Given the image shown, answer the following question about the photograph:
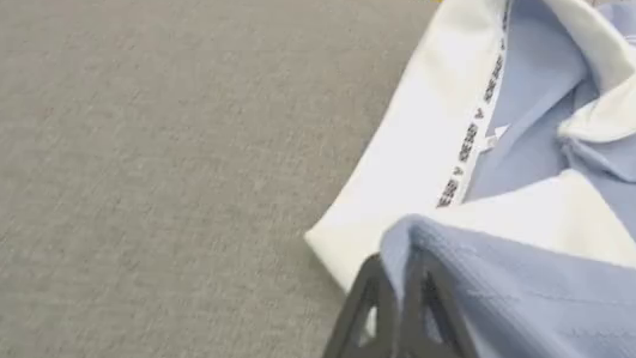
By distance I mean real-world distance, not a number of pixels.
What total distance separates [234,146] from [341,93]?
0.213 feet

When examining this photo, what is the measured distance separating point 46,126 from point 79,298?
4.10 inches

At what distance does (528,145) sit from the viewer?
24.8 centimetres

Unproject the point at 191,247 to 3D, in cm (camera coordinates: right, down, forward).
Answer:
(-4.6, 2.5, 21.8)

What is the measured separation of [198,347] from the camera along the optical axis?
0.187 metres

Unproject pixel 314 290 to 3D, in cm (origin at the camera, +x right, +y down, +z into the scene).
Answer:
(-0.1, 3.8, 20.2)

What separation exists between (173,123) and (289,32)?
0.344ft

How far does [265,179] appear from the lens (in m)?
0.245

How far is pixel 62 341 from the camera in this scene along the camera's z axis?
191mm

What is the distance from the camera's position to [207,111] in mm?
283

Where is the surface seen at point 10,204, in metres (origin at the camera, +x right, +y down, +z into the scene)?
(-0.117, 0.010, 0.237)

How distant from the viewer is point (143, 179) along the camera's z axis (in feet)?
0.809

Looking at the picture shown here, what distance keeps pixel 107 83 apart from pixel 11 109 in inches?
1.72

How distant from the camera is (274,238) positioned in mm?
220

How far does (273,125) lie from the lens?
27.4 centimetres

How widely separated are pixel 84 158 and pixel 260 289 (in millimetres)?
104

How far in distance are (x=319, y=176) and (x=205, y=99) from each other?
7.8 centimetres

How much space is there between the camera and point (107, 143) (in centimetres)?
26.5
